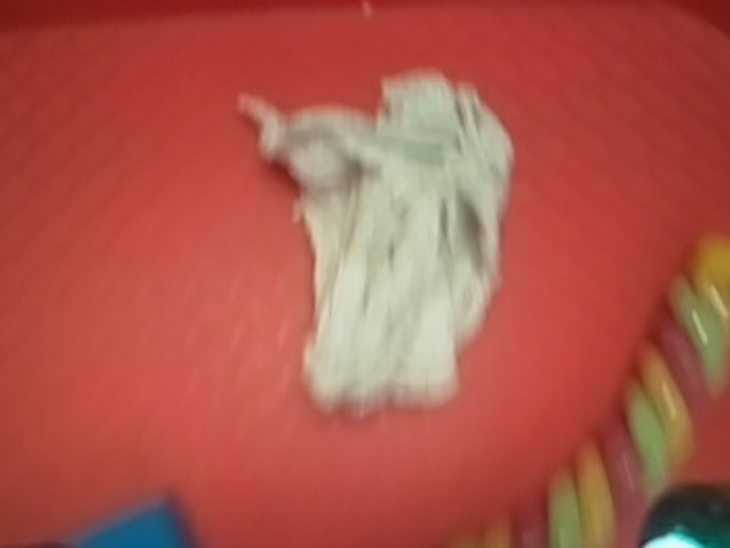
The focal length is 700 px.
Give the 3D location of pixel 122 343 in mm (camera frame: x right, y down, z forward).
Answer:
(-59, 17, 169)

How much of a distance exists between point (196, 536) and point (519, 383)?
0.09 metres

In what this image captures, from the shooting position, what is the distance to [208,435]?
0.17 m

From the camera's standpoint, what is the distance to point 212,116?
184 mm

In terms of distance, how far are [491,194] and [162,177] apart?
0.273 feet

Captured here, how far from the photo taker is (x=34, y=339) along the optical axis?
0.17 m

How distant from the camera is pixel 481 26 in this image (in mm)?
195

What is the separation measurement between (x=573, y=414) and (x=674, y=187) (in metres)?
0.07

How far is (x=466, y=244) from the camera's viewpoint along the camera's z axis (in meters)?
0.17

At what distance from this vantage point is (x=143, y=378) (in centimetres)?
16.7

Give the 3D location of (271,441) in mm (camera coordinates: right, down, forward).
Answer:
(-23, 40, 166)

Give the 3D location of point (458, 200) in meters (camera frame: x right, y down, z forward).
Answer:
(0.023, -0.018, 0.172)

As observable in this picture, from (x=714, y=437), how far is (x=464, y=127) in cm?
10.4

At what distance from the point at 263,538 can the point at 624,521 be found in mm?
89

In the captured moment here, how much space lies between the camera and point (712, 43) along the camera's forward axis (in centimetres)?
20.0

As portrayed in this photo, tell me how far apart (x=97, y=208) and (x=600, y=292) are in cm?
13.1

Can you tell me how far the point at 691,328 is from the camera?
172mm

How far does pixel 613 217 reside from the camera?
0.610ft
